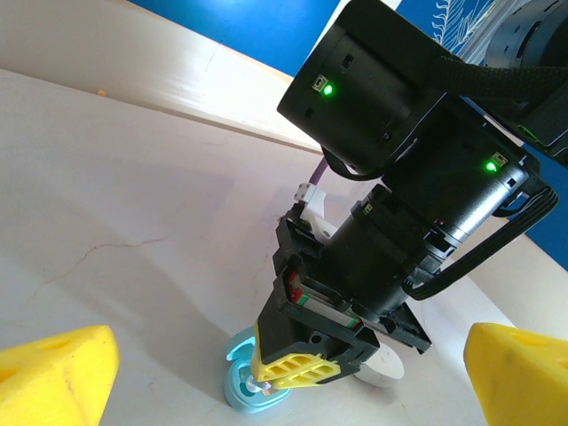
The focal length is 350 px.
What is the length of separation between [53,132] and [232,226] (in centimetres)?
22.7

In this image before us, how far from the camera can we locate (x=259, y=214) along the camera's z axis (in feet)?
1.590

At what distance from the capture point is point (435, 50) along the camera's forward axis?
15.2cm

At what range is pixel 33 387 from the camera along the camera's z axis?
6.6cm

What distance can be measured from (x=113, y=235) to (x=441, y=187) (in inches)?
11.18

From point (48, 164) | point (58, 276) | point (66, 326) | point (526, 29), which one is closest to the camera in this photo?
point (526, 29)

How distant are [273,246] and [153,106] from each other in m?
0.328

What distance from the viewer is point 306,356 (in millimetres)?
201

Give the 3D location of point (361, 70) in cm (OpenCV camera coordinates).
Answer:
(3.5, -6.4, 15.6)

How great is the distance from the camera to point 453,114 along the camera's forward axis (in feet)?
0.538

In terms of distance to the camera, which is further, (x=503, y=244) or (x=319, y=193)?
(x=319, y=193)

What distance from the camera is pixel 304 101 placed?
0.164m

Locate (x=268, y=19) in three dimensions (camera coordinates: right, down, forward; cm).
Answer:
(-2.6, -31.7, 57.0)

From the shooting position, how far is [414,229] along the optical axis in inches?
6.95

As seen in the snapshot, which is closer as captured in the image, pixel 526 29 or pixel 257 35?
pixel 526 29

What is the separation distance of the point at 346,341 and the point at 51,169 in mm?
328

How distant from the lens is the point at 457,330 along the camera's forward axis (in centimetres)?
52.8

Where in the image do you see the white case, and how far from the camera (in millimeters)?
(382, 366), 340 millimeters
